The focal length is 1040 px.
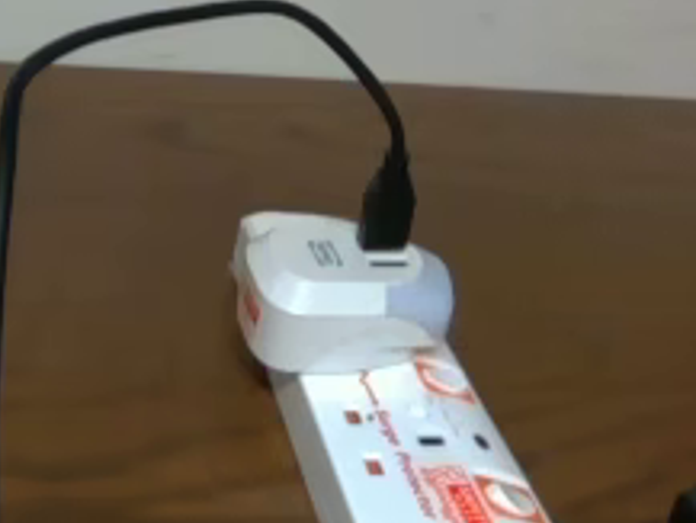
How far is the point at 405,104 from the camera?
631 millimetres

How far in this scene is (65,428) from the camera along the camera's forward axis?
34.1 cm

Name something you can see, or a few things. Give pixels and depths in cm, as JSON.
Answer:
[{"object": "charger", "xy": [319, 296], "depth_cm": 34.3}]

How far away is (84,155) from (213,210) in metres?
0.076

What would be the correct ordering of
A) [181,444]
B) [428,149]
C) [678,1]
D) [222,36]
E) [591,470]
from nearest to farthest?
[181,444]
[591,470]
[428,149]
[222,36]
[678,1]

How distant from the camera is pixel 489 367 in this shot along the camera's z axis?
1.406 ft

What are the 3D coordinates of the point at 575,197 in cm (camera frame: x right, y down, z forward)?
(11.1, -3.3, 56.8)

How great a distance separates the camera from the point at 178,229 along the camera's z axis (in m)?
0.463

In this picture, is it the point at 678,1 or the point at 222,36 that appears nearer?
the point at 222,36

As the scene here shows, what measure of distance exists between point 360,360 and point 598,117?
1.183ft

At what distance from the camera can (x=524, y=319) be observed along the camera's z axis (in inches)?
18.26

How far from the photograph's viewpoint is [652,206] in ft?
1.898

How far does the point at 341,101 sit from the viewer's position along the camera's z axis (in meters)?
0.617

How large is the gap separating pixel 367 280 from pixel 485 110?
32.0 cm

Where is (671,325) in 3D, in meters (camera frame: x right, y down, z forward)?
(0.132, 0.027, 0.484)

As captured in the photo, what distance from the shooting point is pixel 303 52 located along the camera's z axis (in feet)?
2.114

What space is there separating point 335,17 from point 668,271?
24.1 centimetres

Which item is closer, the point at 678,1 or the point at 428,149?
the point at 428,149
